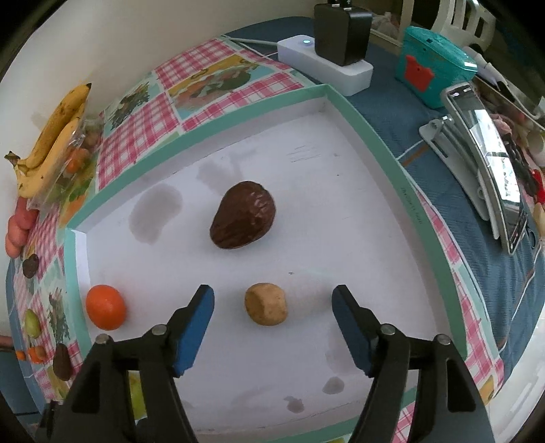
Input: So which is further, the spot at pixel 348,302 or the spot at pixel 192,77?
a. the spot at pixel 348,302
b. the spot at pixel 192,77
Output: b
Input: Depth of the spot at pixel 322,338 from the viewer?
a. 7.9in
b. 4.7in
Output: b
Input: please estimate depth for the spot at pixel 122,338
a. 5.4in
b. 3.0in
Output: a
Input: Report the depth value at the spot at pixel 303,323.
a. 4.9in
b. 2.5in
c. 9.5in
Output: a
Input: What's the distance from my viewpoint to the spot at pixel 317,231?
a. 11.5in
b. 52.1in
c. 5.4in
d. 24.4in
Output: c
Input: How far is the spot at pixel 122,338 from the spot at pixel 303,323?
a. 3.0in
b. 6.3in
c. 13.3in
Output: b
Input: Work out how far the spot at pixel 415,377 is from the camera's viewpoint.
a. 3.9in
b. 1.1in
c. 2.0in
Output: a
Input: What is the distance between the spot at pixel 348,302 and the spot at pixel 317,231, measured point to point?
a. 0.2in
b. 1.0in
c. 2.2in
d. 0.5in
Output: c
